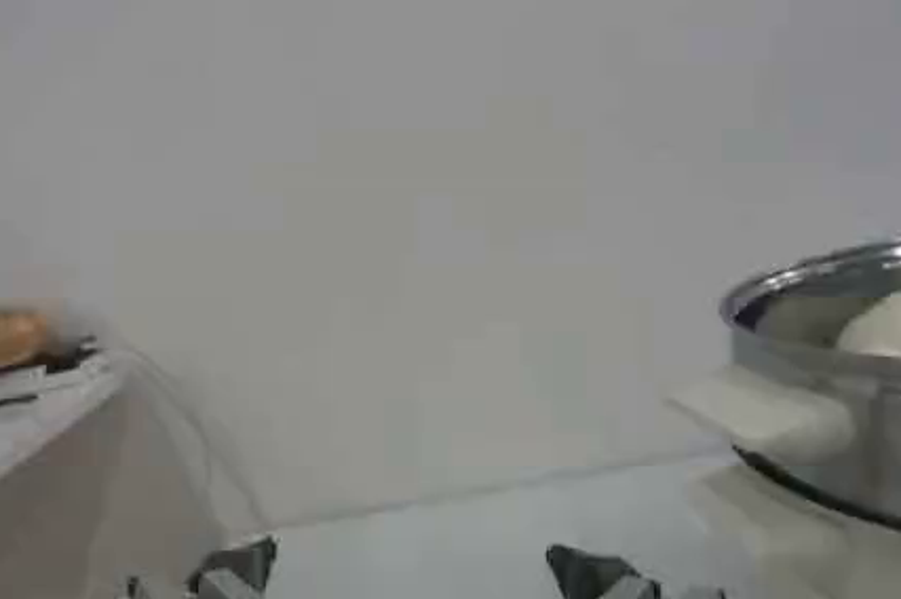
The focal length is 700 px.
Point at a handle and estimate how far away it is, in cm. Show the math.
Location: (779, 420)
Opposite edges: (686, 389), (848, 444)
Size in the image = sqrt((848 - 686)^2 + (444 - 389)^2) = 171 px
Real size ≈ 8.1 cm
Depth = focal length * real size / size in the image = 700 * 8.1 / 171 = 33.2 cm
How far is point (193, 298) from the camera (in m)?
0.71
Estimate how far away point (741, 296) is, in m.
0.43
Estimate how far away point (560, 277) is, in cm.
67.8
